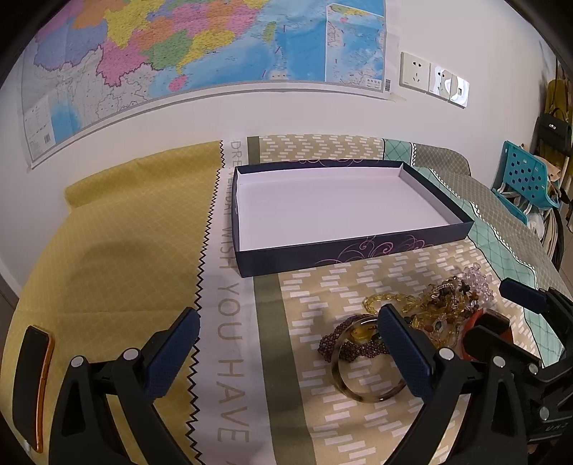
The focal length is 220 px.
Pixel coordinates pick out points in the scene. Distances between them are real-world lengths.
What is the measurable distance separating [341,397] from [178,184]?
379 millimetres

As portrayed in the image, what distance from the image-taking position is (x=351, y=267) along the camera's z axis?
20.5 cm

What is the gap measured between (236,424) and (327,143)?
1.487 feet

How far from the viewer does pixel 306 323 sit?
16.2 centimetres

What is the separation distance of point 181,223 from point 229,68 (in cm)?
29.6

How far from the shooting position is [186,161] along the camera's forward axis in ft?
1.204

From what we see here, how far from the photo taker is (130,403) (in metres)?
0.040

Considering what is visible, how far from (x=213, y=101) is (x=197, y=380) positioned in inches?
16.71

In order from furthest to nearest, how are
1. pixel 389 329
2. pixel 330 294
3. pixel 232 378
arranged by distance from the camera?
pixel 330 294 > pixel 232 378 > pixel 389 329

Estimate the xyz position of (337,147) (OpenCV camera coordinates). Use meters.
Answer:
(0.104, -0.204, 0.409)

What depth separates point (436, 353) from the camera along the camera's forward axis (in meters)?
0.063

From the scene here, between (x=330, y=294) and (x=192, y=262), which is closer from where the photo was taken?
(x=330, y=294)

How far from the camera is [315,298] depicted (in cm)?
17.9

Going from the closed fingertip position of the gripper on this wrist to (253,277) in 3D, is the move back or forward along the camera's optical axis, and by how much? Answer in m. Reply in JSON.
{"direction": "forward", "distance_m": 0.065}

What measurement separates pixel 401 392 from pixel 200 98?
0.494m

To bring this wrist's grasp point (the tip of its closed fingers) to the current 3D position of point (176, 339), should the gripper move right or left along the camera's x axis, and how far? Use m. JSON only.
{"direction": "left", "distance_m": 0.048}

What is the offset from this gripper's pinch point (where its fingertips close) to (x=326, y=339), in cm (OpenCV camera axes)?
(2.9, 3.3, 1.8)

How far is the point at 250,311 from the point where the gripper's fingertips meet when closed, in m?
0.052

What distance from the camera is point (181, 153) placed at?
0.361m

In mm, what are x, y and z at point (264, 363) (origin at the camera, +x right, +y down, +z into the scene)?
(-16, 81, 138)

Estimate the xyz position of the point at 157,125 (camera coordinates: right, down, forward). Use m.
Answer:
(-0.255, -0.241, 0.327)

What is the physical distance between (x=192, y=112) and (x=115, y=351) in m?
0.401

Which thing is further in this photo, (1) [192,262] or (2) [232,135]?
(2) [232,135]

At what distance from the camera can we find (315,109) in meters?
0.372

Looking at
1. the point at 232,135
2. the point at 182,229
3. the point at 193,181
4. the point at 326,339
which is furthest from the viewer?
the point at 232,135

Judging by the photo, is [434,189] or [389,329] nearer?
[389,329]

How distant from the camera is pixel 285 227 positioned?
0.244 meters
